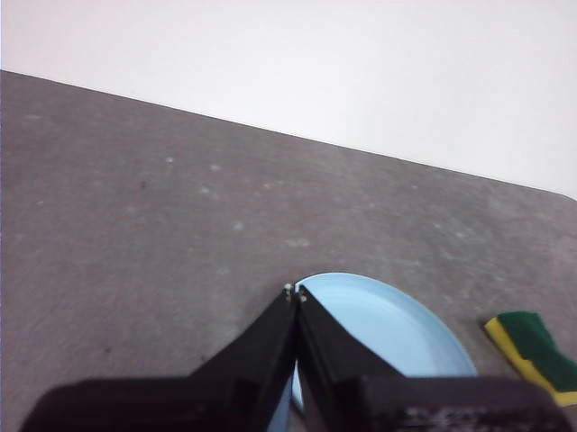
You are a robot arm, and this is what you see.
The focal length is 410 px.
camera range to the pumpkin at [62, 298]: Not in this picture
distance camera to point [110, 249]: 402 millimetres
plate (x, y): [388, 329]
point [286, 352] ↔ point [466, 386] distance: 55 millimetres
table (x, y): [161, 207]
